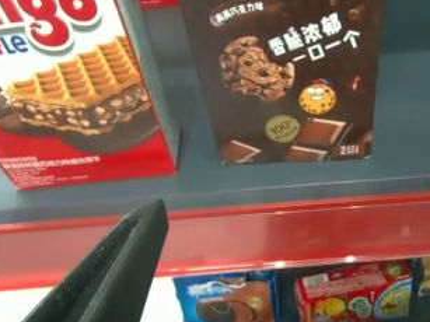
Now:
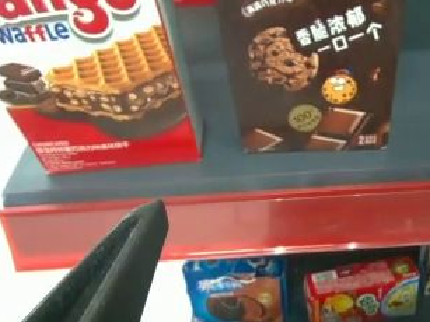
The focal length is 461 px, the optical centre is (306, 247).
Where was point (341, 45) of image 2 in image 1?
[317, 54]
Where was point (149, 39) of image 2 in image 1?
[113, 51]
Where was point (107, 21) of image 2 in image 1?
[67, 33]
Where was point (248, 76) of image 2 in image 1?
[221, 87]
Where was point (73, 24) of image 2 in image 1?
[31, 36]
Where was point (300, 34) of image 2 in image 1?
[273, 43]
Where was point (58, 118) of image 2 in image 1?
[23, 133]
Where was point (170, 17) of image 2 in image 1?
[135, 27]
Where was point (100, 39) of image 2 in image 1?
[61, 52]
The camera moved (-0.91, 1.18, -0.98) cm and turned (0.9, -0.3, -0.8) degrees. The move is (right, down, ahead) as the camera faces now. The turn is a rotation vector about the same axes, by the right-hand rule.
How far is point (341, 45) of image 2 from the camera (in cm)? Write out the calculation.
Match in image 1: (317, 54)
Lens distortion: small
Corrected for the turn = (317, 54) rotated by (-0.9, 0.3, 0.8) degrees = (322, 63)
Parallax in x = 322 - 341 = -19 px
Pixels from centre = 322 - 306 = 16 px
Depth = (focal length * move right - pixels from centre * move ahead) / parallax = (461 * (-0.91) - 16 * (-0.98)) / (-19) = (-419.51 - (-15.68)) / (-19) = -403.83 / (-19) = 21.3 cm
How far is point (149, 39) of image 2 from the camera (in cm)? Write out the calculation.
Match in image 1: (113, 51)
Lens distortion: small
Corrected for the turn = (113, 51) rotated by (-0.9, 0.3, 0.8) degrees = (120, 57)
Parallax in x = 120 - 149 = -29 px
Pixels from centre = 120 - 306 = -186 px
Depth = (focal length * move right - pixels from centre * move ahead) / parallax = (461 * (-0.91) - (-186) * (-0.98)) / (-29) = (-419.51 - 182.28) / (-29) = -601.79 / (-29) = 20.8 cm
